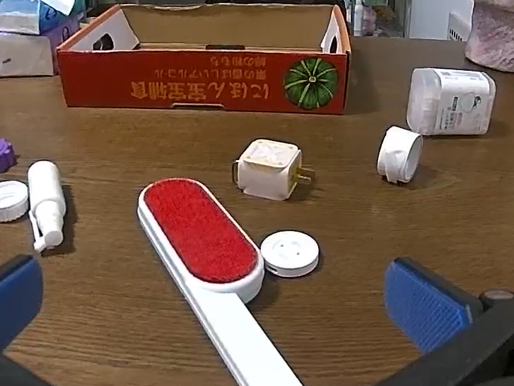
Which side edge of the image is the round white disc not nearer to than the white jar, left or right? right
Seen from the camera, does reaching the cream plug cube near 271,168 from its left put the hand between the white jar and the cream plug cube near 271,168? no
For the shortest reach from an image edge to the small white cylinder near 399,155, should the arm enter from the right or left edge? right
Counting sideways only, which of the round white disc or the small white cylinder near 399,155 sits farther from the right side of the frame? the round white disc
